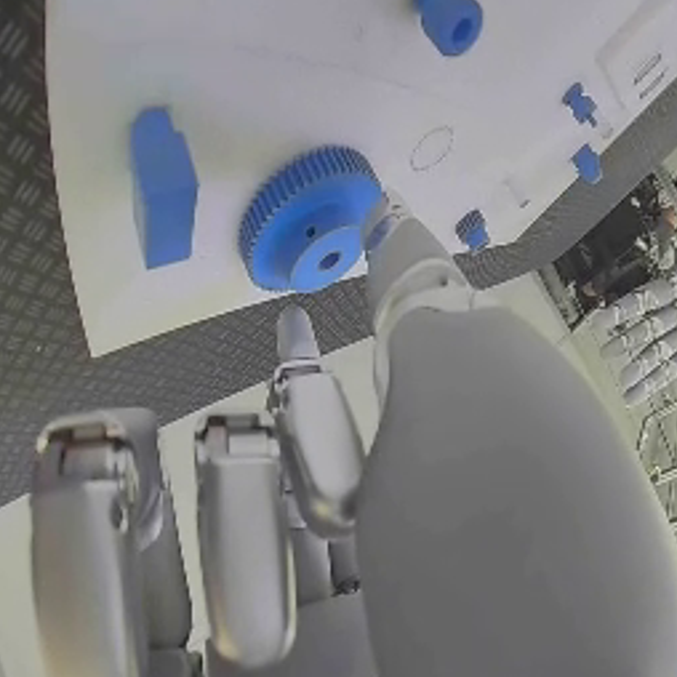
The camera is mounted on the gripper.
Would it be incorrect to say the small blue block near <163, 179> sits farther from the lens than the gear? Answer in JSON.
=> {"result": "yes"}
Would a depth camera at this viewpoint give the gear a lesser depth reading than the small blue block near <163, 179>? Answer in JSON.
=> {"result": "no"}
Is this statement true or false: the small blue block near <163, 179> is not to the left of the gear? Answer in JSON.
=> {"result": "false"}
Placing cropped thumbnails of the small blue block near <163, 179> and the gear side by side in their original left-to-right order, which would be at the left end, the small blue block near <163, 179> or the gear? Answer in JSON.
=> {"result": "the small blue block"}
